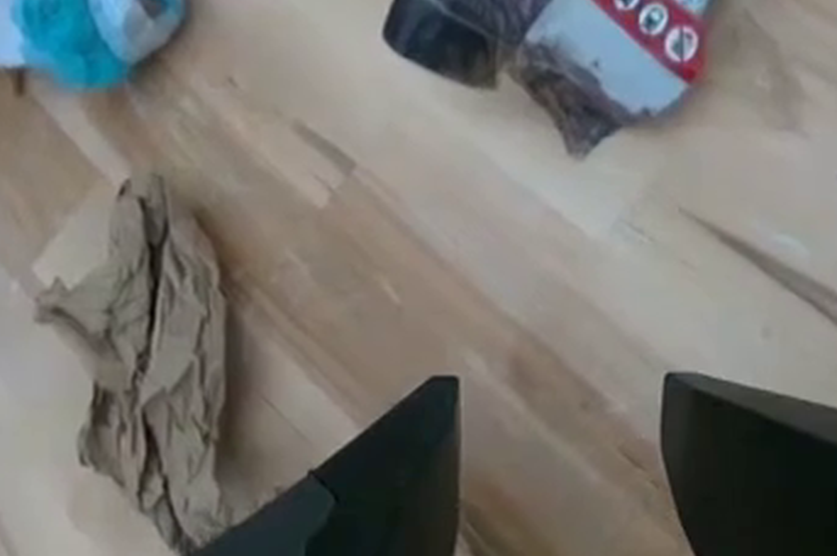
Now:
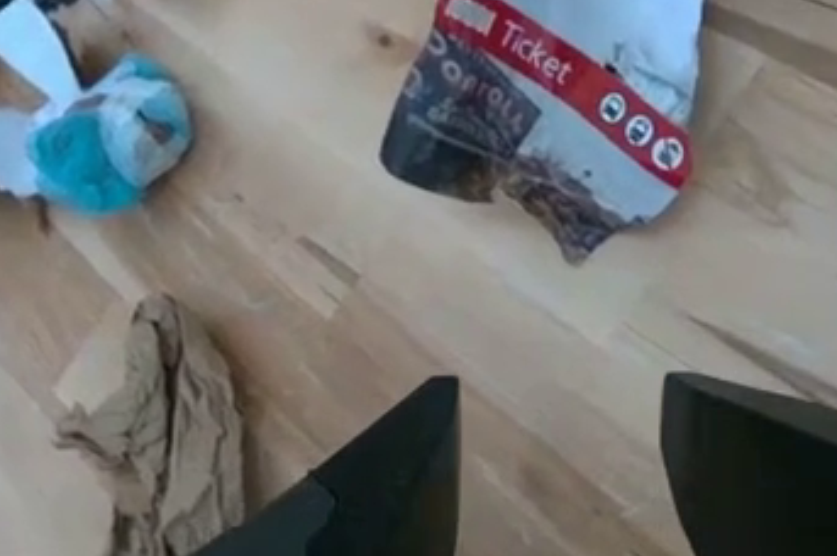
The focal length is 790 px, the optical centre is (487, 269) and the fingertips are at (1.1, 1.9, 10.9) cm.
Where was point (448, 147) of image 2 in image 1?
[454, 25]
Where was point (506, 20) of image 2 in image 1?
out of view
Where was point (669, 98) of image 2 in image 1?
out of view
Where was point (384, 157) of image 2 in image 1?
[387, 33]
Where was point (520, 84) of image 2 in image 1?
out of view
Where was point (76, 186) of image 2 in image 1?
[62, 57]
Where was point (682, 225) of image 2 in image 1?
[690, 121]
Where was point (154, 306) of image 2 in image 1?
[141, 183]
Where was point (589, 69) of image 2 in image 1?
out of view
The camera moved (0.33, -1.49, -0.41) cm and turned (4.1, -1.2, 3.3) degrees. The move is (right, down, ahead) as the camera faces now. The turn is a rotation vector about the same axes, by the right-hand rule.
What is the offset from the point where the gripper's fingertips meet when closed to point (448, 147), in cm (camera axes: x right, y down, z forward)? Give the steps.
In image 1: (454, 25)
Lens distortion: small
Without the rotation = (454, 25) rotated by (-4.1, 1.2, -3.3) degrees = (459, 88)
Shift in y = 88 - 147 = -59 px
Pixels from centre = 88 - 269 = -181 px
Depth = (focal length × move down - pixels from centre × move ahead) / shift = (790 × (-1.49) - (-181) × (-0.41)) / (-59) = (-1177.1 - 74.21) / (-59) = -1251.31 / (-59) = 21.2 cm
Right of the camera = (x - centre x) × depth / focal length = (448 - 487) × 21.2 / 790 = -1.0 cm
Down from the camera = (y - centre y) × depth / focal length = (147 - 269) × 21.2 / 790 = -3.3 cm
From the fingertips = (right, down, depth) - fingertips = (-1.0, -3.3, 21.2) - (1.1, 1.9, 10.9) = (-2.1, -5.2, 10.3) cm
Between the fingers? no
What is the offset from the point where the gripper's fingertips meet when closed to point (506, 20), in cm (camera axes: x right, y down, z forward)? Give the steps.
In image 1: out of view, so can't triangulate
Estimated depth ≈ 20.6 cm
Right of the camera = (x - centre x) × depth / focal length = (506 - 487) × 20.6 / 790 = 0.5 cm
Down from the camera = (y - centre y) × depth / focal length = (20 - 269) × 20.6 / 790 = -6.5 cm
From the fingertips = (right, down, depth) - fingertips = (0.5, -6.5, 20.6) - (1.1, 1.9, 10.9) = (-0.6, -8.4, 9.7) cm
Between the fingers? no
